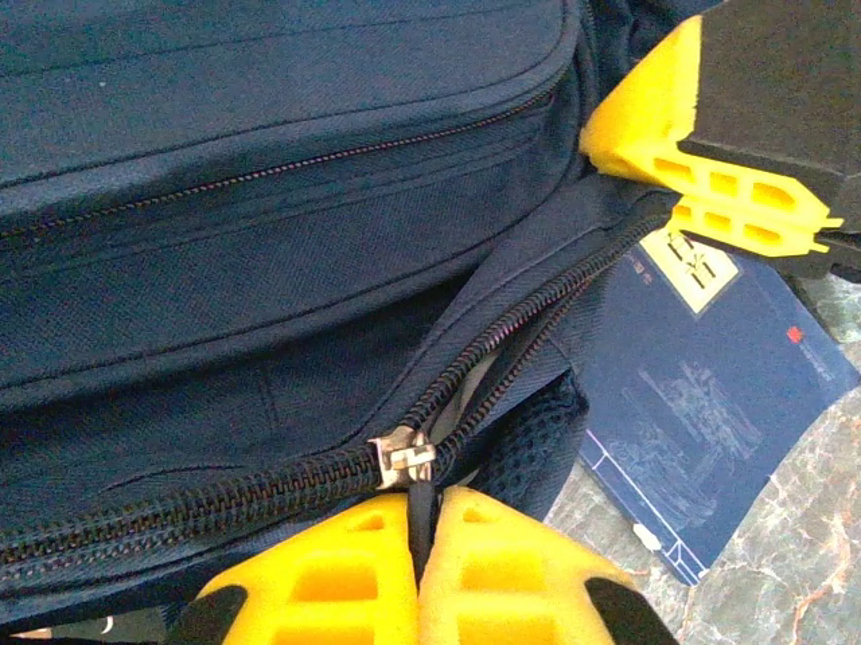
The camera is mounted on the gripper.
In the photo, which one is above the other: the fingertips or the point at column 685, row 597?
the fingertips
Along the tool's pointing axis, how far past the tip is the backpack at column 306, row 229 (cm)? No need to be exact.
8 cm
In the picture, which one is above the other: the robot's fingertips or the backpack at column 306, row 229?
the backpack at column 306, row 229
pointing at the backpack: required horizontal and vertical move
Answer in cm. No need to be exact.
4 cm to the left; 3 cm up
